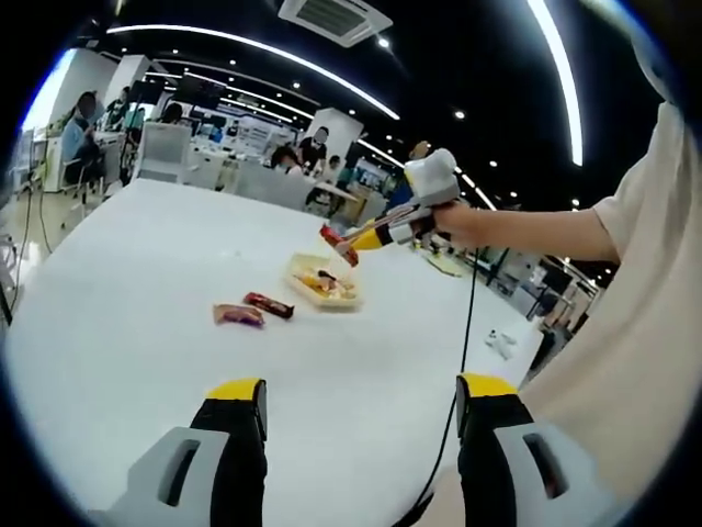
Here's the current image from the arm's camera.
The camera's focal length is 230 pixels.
[request] What depth does the camera see the bar @ column 338, row 242 at?
[reply] That's 37.0 cm.
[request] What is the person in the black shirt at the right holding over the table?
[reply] The person at the right is wearing a light beige or cream top, not a black shirt, and is holding a handheld gripper with yellow on it.
[request] How far away from the viewer does the spot at pixel column 416, row 264 sit?
[reply] Close to 125.2 cm.
[request] What distance separates the tray @ column 321, row 281 from the camera?
[reply] The camera is 55.0 cm from the tray @ column 321, row 281.
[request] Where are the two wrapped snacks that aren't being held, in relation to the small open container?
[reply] They are lying on the white table next to the container, to its left and nearer the camera.
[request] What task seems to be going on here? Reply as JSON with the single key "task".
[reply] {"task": "moving wrapped snacks between the table and a small container with a handheld gripper"}
